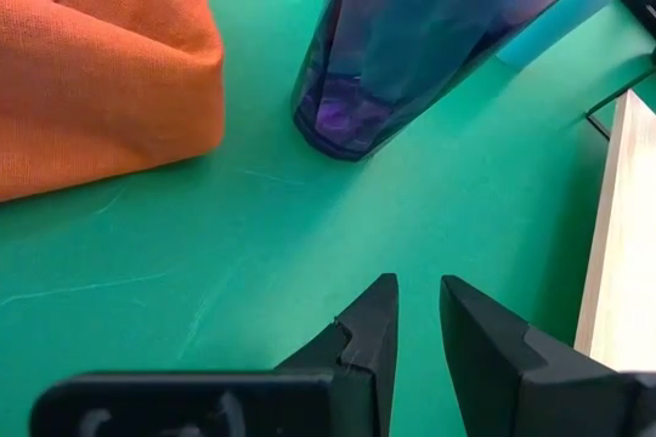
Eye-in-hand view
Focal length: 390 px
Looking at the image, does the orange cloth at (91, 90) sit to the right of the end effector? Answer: no
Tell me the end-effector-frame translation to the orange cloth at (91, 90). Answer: 11.4 cm to the left / 5.2 cm up / 4.8 cm forward
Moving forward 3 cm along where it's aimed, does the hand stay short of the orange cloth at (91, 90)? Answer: yes
